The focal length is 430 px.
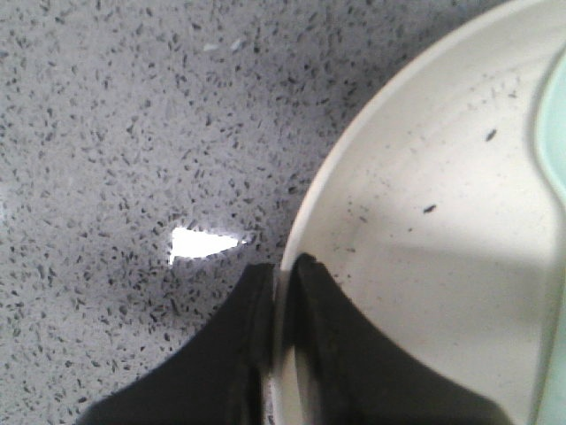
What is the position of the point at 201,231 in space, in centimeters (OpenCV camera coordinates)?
(-2.7, 1.3, 14.4)

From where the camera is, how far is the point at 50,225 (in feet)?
0.488

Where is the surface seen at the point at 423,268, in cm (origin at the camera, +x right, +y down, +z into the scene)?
(4.5, 2.4, 14.0)

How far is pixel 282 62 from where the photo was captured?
0.139 metres

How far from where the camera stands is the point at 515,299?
0.456ft

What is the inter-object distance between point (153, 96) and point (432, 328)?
0.118 m

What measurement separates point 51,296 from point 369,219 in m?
0.111

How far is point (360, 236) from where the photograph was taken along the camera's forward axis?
140mm

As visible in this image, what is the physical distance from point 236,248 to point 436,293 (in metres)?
0.066

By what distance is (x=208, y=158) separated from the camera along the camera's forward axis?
14.2cm

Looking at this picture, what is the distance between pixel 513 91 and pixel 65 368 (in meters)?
0.170

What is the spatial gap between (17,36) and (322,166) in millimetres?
112

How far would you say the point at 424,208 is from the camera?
0.453ft

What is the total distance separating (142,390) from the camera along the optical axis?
6.3cm

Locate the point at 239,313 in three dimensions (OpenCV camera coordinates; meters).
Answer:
(-0.009, 0.025, 0.090)

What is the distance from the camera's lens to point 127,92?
144 mm

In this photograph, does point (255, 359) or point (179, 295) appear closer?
point (255, 359)

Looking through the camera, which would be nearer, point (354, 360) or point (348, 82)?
point (354, 360)

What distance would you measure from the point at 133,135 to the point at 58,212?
3.7cm

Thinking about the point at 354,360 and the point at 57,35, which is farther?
the point at 57,35

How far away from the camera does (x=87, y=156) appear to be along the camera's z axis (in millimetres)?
146
